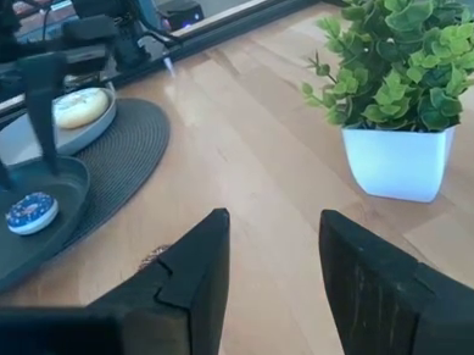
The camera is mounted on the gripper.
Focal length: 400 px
1. Toward the small potted plant: must the tiny purple donut shift left or right in the frame?
right
2. In this photo, which way must the tiny purple donut travel vertically to reach the small potted plant: up or down?
up
